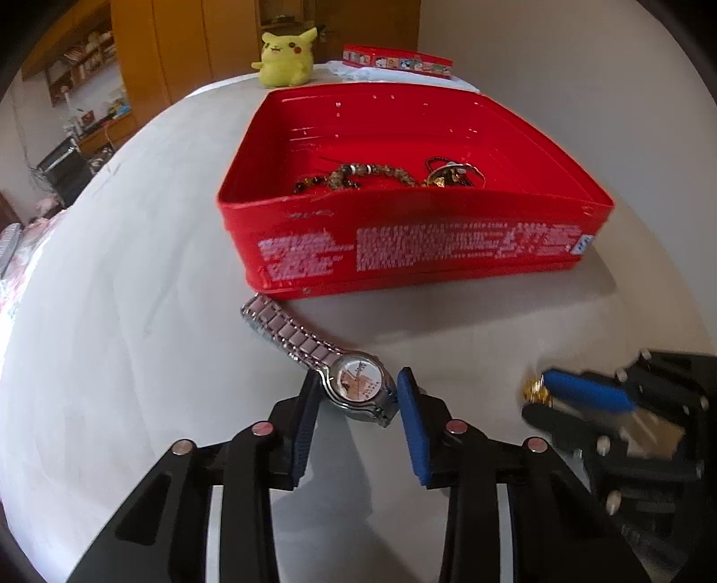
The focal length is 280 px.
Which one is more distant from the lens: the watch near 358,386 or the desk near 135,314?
The desk
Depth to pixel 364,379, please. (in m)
About 0.118 meters
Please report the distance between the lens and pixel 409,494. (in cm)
About 9.9 centimeters
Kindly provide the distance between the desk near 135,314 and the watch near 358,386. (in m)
About 0.160 meters
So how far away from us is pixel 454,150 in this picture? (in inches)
About 10.7 inches
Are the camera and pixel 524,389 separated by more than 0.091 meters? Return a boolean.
True
